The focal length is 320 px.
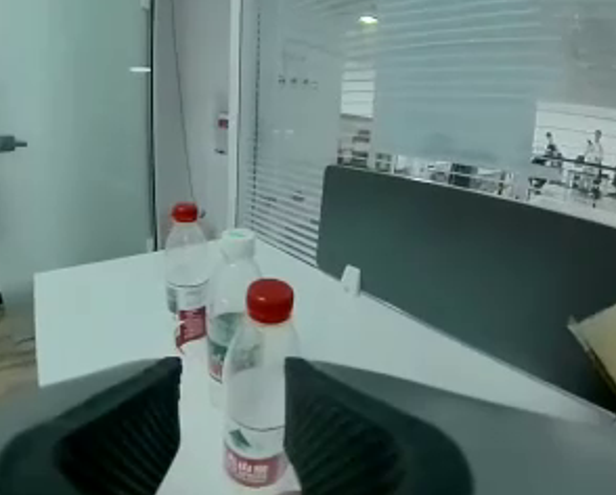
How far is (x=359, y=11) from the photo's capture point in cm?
57.7

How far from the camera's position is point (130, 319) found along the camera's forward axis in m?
0.486

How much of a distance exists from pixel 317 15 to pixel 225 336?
72.9 cm

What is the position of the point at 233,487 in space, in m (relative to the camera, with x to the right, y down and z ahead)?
(-0.061, 0.244, 0.279)

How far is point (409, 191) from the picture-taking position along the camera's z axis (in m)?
0.552

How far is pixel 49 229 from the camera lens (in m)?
1.203

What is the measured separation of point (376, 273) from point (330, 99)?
0.402 m

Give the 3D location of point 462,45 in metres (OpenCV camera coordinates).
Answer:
(0.286, -0.336, 0.480)

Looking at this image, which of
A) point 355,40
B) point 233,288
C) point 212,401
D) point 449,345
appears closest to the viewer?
point 233,288

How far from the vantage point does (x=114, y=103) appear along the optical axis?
1.290 meters

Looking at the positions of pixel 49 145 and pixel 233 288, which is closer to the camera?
pixel 233 288

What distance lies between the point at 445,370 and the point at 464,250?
0.611ft

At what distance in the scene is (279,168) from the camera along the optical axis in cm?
85.7

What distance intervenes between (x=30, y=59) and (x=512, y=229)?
5.782ft

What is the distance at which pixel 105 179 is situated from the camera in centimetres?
137.6

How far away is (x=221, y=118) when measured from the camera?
6.427ft

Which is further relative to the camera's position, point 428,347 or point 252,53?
point 252,53

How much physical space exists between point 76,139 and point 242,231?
4.760 feet

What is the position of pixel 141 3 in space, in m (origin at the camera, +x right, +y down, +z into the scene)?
(-0.827, -1.299, 1.210)

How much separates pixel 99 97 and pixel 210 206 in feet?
3.511

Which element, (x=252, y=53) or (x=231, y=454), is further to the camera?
(x=252, y=53)

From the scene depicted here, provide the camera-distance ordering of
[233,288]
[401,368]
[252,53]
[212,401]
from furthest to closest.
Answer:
[252,53]
[401,368]
[212,401]
[233,288]

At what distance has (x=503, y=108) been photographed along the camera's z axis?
1.552 feet
